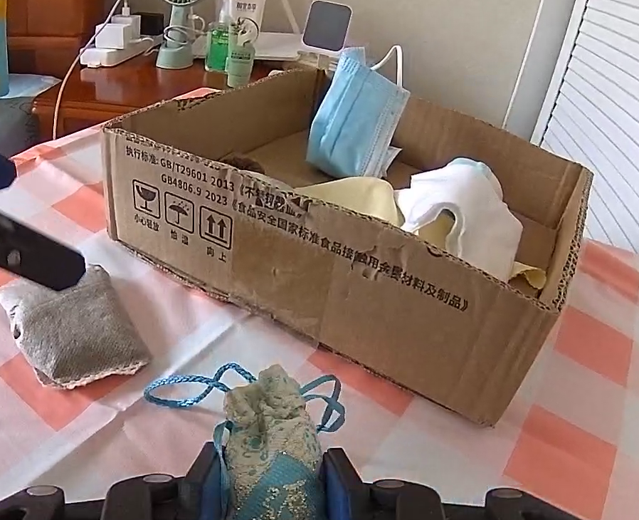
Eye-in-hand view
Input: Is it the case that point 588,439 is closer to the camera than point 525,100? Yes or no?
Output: Yes.
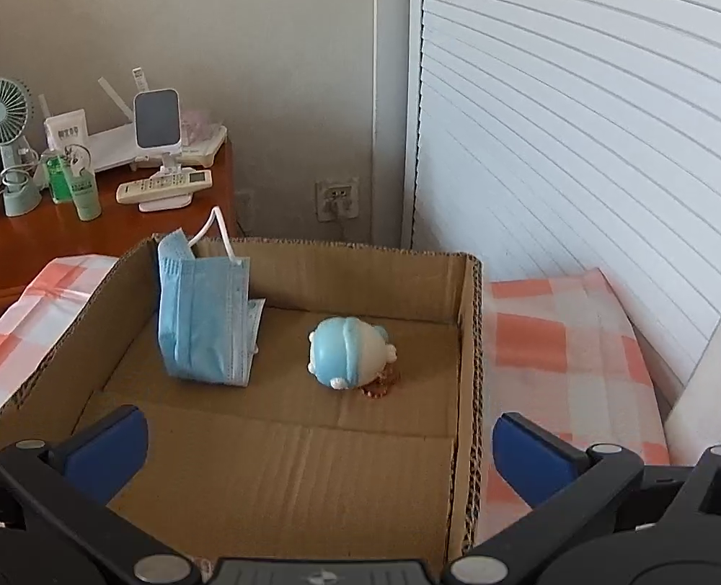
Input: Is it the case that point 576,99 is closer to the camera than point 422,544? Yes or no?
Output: No.
